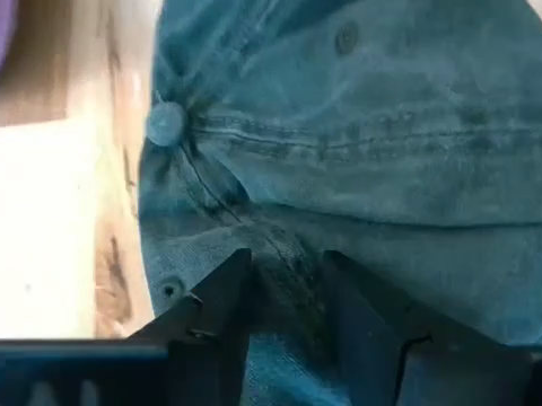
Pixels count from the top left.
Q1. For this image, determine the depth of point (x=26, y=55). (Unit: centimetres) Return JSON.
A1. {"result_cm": 16.4}

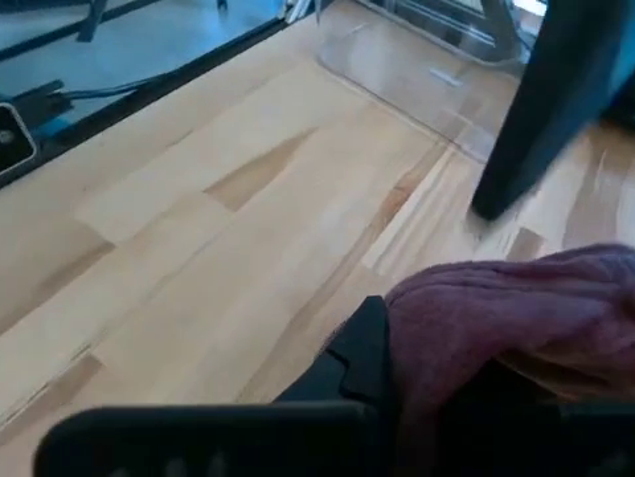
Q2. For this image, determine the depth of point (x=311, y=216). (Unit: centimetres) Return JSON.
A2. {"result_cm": 31.9}

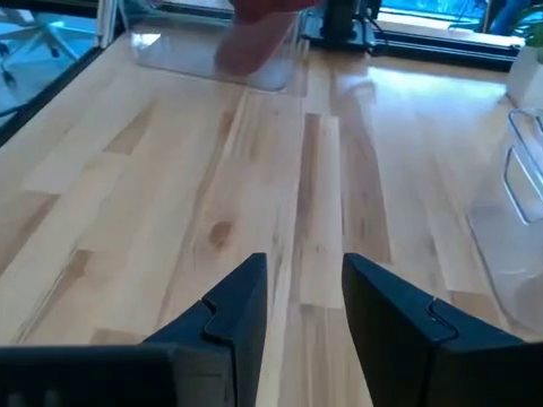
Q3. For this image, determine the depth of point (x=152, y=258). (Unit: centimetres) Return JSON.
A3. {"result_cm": 30.3}

